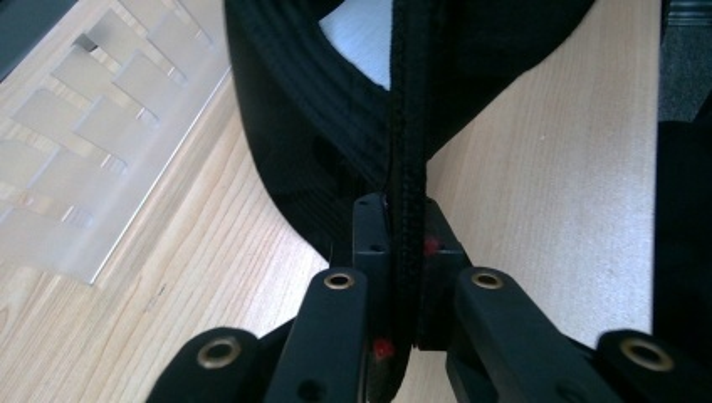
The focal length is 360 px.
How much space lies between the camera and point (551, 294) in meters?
0.168

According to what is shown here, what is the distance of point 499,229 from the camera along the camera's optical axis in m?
0.188

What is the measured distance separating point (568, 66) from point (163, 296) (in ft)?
0.944

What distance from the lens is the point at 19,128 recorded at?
0.238 m

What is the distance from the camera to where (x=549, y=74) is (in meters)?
0.224

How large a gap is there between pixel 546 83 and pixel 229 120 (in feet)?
0.731

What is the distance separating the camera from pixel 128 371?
203 mm

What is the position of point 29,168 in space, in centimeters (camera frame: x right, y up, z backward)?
(-22.5, 2.4, -24.6)

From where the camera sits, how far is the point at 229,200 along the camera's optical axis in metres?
0.242

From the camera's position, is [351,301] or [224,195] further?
[224,195]

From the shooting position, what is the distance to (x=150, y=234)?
24.5 centimetres

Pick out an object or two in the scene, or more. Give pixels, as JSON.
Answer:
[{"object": "black cap", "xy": [353, 126]}]

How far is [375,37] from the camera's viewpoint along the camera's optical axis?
0.906 ft

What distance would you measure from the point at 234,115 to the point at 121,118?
0.075 m

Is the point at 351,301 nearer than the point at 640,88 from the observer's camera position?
Yes

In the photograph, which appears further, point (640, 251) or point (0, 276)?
point (0, 276)

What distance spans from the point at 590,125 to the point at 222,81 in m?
0.269

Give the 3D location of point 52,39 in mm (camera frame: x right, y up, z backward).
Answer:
(-364, 196, -429)
